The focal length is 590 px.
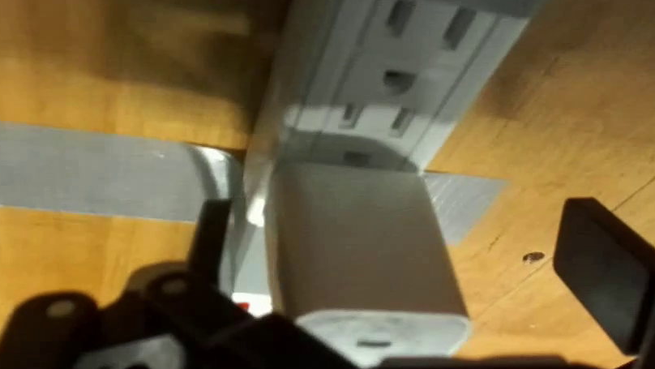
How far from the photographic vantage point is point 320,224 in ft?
0.46

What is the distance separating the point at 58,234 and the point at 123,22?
0.11 m

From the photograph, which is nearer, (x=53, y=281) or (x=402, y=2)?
(x=402, y=2)

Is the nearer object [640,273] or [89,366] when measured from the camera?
[89,366]

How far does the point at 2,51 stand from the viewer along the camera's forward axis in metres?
0.15

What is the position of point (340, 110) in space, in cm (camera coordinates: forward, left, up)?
(13.9, -0.3, 1.7)

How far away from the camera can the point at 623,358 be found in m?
0.40

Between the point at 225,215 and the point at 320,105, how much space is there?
35 mm

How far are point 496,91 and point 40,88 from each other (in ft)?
0.43

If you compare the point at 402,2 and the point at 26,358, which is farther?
the point at 402,2

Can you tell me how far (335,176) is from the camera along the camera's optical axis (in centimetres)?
15.2

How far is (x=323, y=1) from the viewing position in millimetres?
116

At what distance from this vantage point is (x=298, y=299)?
128 millimetres

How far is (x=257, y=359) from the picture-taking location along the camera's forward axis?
8.6 cm

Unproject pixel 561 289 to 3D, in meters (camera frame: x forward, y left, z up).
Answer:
(0.303, -0.117, -0.053)

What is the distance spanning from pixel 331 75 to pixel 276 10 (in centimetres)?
3.2

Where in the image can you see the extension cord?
(400,54)

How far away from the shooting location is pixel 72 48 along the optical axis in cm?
15.5
